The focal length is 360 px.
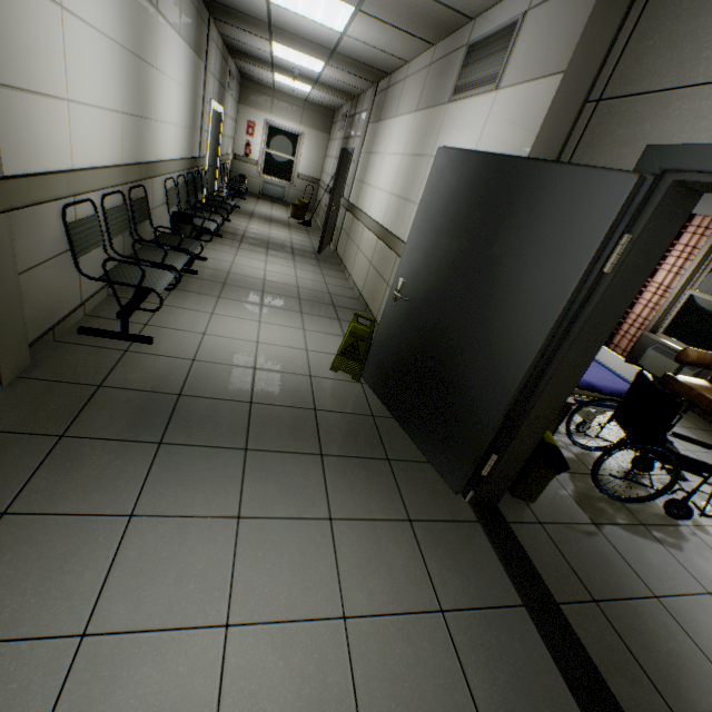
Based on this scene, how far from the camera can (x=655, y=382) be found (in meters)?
5.99

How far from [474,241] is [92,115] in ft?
10.1

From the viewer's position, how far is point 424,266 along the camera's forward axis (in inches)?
107

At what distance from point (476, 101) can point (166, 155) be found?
3982 mm

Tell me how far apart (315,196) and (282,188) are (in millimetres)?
1218

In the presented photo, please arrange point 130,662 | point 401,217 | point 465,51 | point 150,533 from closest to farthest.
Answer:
point 130,662 → point 150,533 → point 465,51 → point 401,217

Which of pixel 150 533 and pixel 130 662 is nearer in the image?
pixel 130 662

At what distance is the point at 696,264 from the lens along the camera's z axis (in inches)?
224

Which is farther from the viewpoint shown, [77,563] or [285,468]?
[285,468]

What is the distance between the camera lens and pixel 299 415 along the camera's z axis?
108 inches

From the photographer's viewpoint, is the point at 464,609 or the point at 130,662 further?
the point at 464,609

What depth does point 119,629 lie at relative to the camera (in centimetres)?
135

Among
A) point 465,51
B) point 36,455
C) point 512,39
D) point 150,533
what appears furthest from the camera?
point 465,51

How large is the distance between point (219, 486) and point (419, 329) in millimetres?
1737

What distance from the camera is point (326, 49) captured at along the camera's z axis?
570 centimetres

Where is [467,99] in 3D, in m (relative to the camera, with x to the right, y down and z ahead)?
(1.04, -2.39, 3.32)

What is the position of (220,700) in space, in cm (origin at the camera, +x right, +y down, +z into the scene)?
(-48, 121, 125)

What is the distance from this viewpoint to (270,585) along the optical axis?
1.63 meters

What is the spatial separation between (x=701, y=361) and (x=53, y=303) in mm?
7160

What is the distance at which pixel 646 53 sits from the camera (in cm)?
171

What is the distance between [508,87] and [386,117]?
12.1 ft

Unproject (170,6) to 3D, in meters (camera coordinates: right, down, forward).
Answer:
(-2.11, -3.99, 4.06)

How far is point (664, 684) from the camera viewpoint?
68.2 inches
